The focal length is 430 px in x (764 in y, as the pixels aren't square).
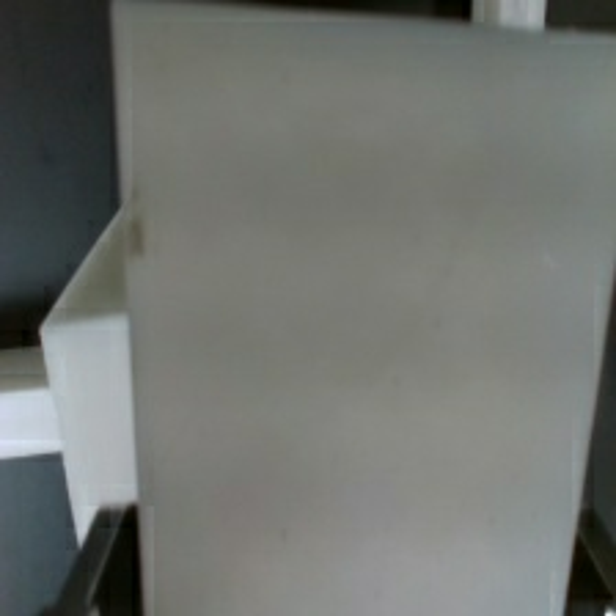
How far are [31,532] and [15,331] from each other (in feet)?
0.235

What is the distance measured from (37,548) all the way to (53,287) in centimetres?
9.5

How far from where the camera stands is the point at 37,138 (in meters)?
0.212

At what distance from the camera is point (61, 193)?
21.9 cm

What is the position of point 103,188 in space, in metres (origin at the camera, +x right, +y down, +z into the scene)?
(-0.106, -0.033, 0.220)

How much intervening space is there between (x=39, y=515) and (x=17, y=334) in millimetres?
64

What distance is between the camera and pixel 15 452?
0.749ft

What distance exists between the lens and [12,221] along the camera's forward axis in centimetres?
22.0

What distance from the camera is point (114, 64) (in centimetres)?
20.8

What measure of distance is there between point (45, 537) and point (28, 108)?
14.0 centimetres

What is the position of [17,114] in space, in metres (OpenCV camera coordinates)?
(-0.142, -0.051, 0.209)

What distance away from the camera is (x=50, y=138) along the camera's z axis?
213mm

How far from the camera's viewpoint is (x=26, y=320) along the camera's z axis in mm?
231

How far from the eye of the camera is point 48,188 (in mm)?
218

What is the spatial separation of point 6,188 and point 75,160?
3.5 cm

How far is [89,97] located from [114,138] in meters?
0.015

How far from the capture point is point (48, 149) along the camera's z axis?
0.214m

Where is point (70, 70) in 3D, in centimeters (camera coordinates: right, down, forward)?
(-11.5, -6.2, 20.7)
